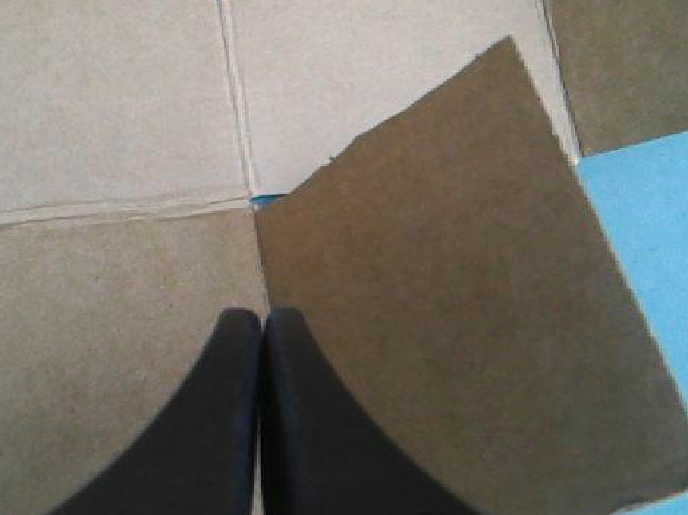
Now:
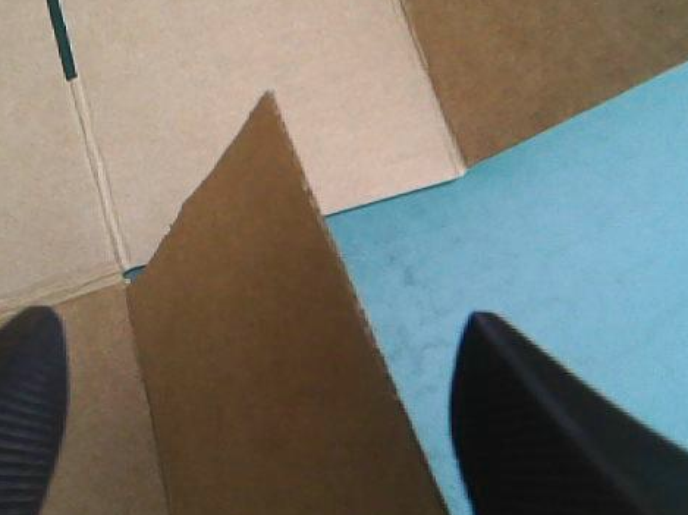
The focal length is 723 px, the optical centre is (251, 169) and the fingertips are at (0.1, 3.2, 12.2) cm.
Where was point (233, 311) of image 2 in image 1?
[420, 244]
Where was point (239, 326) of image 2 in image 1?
[426, 259]
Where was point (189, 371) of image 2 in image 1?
[342, 297]
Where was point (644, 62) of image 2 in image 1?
out of view
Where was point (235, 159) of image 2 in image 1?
[447, 99]
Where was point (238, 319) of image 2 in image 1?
[425, 252]
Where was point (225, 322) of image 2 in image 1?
[404, 253]
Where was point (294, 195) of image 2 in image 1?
[536, 139]
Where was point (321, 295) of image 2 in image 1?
[559, 236]
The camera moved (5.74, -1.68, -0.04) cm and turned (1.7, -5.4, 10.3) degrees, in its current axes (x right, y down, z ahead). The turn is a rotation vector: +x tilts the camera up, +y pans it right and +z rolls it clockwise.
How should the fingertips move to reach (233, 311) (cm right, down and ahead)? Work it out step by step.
In image 1: (420, 244)
Lens distortion: small
With the camera's turn undone = (420, 244) rotated by (-1.7, 5.4, -10.3) degrees = (507, 229)
Parallax in x = 507 - 233 = 274 px
Pixels from centre = 507 - 251 = 256 px
Depth = (focal length × move right - pixels from centre × move ahead) / parallax = (723 × 5.74 - 256 × (-0.04)) / 274 = (4150.02 - (-10.24)) / 274 = 4160.26 / 274 = 15.2 cm
Right of the camera = (x - centre x) × depth / focal length = (233 - 251) × 15.2 / 723 = -0.4 cm
Down from the camera = (y - centre y) × depth / focal length = (311 - 169) × 15.2 / 723 = 3.0 cm
Offset = (right, down, depth) - fingertips = (-0.4, 3.0, 15.2) - (0.1, 3.2, 12.2) = (-0.5, -0.2, 3.0) cm
Is that point where the fingertips would close? no
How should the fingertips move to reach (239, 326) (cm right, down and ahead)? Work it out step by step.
In image 1: (426, 259)
Lens distortion: small
With the camera's turn undone = (426, 259) rotated by (-1.7, 5.4, -10.3) degrees = (516, 244)
Parallax in x = 516 - 239 = 277 px
Pixels from centre = 516 - 251 = 265 px
Depth = (focal length × move right - pixels from centre × move ahead) / parallax = (723 × 5.74 - 265 × (-0.04)) / 277 = (4150.02 - (-10.6)) / 277 = 4160.62 / 277 = 15.0 cm
Right of the camera = (x - centre x) × depth / focal length = (239 - 251) × 15.0 / 723 = -0.2 cm
Down from the camera = (y - centre y) × depth / focal length = (326 - 169) × 15.0 / 723 = 3.3 cm
Offset = (right, down, depth) - fingertips = (-0.2, 3.3, 15.0) - (0.1, 3.2, 12.2) = (-0.3, 0.1, 2.8) cm
Is that point where the fingertips would close? no
